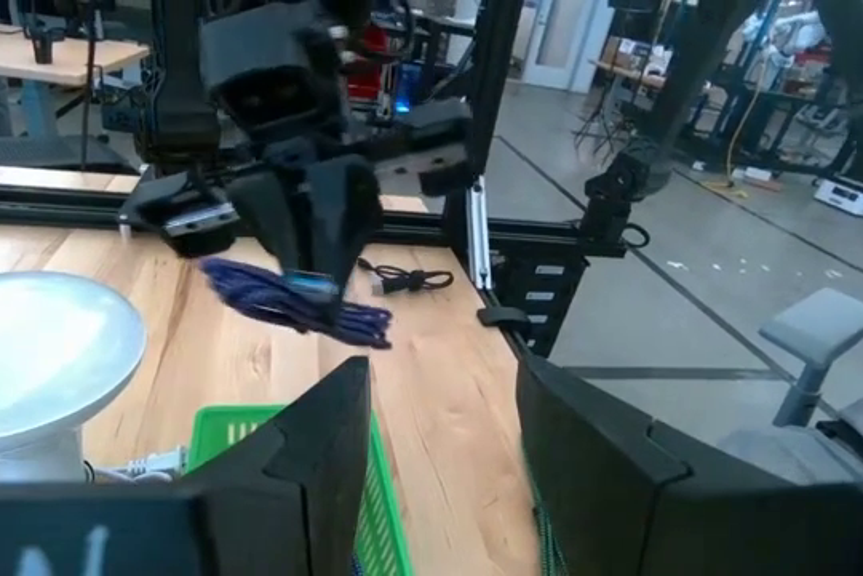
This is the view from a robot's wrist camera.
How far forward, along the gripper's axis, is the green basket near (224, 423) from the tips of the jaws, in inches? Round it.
7 in
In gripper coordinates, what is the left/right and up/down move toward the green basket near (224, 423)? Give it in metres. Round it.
0.12 m to the left, then 0.14 m down
